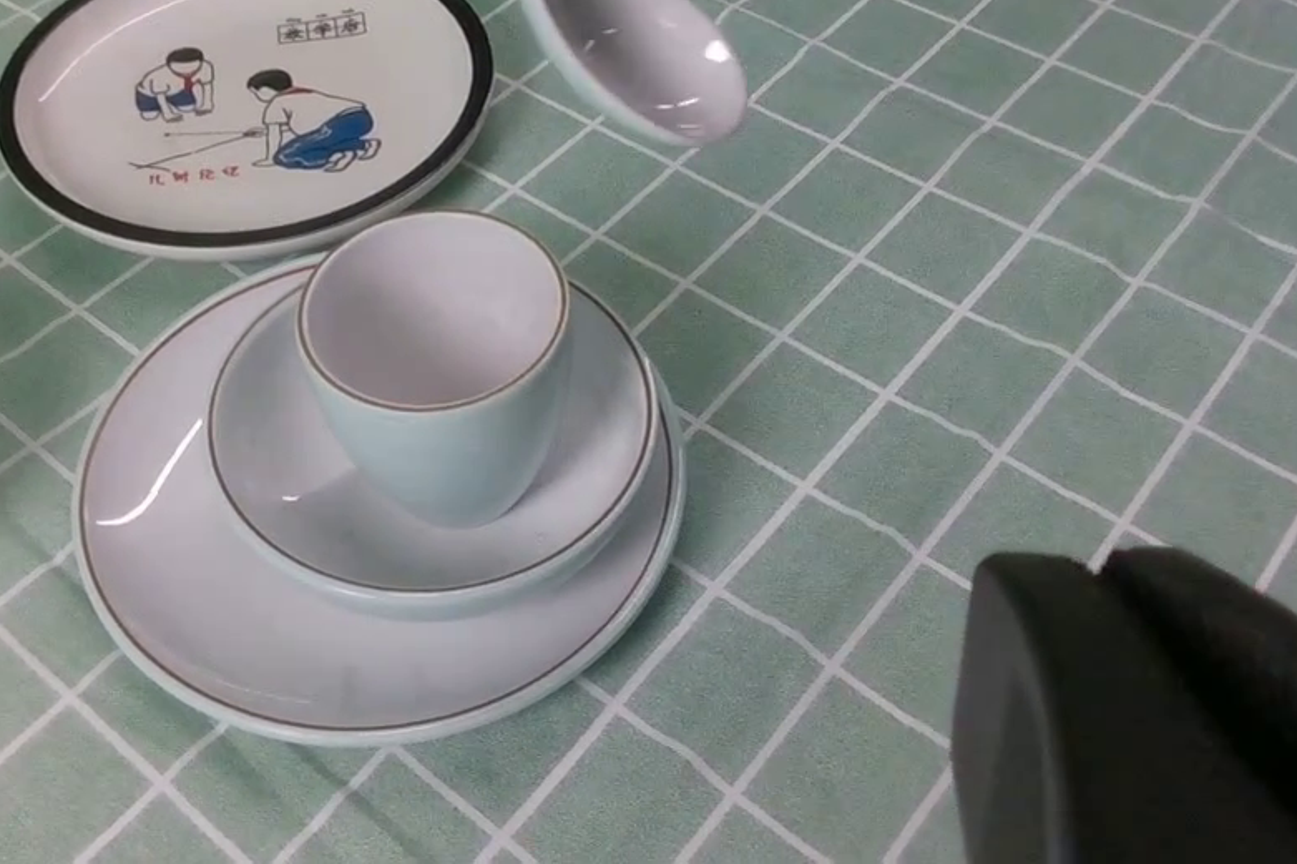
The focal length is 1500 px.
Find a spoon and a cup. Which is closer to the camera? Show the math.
Spoon: at (631, 44), depth ≈ 33.1 cm
Cup: at (432, 309), depth ≈ 41.9 cm
Compare the depths: 33.1 < 41.9
Closer: spoon
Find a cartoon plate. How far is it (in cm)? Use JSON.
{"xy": [239, 102], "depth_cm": 59.3}
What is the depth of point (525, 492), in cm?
43.4
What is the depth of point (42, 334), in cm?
51.6
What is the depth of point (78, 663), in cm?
42.6
